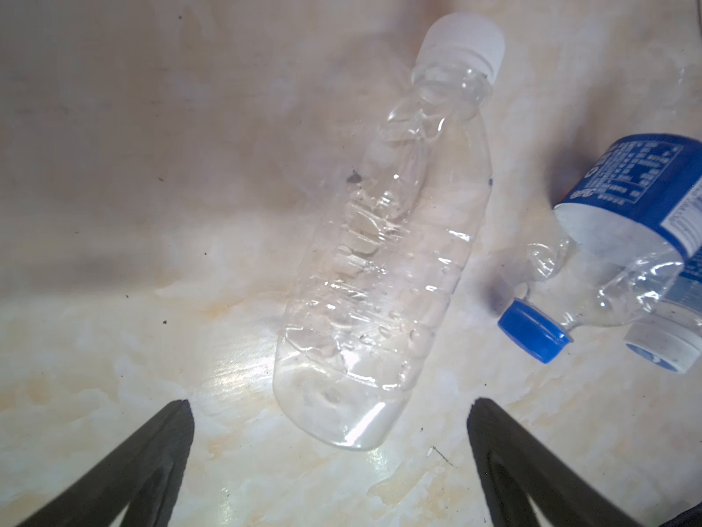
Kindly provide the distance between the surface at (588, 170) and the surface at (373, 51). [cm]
15.1 cm
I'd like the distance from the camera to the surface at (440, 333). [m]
0.184 m
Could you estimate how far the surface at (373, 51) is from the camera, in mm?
125 mm
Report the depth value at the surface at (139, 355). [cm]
12.6 cm
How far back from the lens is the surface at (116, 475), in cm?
6.2 cm
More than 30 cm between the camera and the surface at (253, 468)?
no
